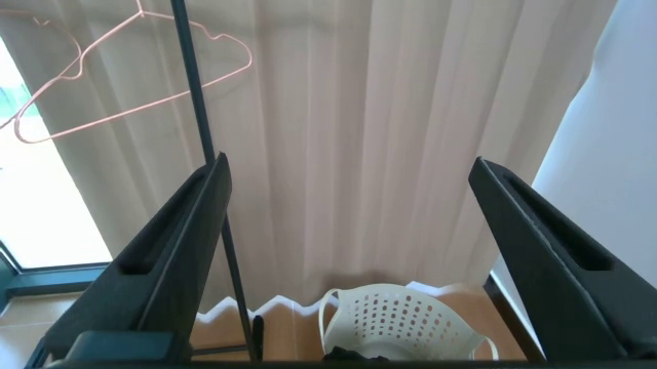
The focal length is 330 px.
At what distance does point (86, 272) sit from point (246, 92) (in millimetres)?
1151

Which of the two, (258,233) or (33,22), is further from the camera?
(258,233)

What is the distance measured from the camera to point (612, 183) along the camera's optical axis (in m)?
0.89

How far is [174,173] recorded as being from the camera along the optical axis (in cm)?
95.6

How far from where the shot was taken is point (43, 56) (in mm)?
721

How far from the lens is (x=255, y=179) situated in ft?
3.31

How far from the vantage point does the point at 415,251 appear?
1.30 m

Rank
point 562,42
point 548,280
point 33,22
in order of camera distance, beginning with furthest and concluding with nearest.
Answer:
point 562,42
point 33,22
point 548,280

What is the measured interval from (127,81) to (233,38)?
0.901 feet

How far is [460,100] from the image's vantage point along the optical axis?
90.3 cm

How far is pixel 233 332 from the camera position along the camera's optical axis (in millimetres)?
1278

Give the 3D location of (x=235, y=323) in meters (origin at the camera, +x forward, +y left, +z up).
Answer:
(1.309, 0.365, -0.550)

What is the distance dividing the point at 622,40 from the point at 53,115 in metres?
1.42

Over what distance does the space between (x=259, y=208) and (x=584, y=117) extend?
1007 mm

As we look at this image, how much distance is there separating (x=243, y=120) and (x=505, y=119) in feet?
2.41

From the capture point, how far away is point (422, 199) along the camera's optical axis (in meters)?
1.11

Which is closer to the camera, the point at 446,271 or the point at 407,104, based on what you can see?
the point at 407,104

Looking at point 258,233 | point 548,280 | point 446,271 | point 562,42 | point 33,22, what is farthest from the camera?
point 446,271

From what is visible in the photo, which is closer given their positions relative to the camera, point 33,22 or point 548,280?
point 548,280

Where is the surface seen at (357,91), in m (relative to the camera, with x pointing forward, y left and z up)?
(0.861, -0.077, 0.239)

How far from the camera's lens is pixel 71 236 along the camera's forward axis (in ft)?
4.44

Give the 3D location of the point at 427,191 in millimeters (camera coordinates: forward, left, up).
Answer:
(1093, -326, -23)

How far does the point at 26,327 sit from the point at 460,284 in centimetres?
173.8
